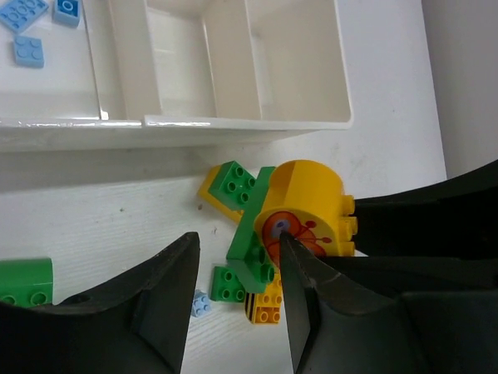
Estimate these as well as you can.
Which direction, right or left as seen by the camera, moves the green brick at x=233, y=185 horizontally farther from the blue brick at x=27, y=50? right
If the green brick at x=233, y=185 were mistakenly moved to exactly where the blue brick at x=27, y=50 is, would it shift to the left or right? left
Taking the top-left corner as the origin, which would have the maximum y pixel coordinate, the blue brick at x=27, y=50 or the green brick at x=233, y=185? the green brick
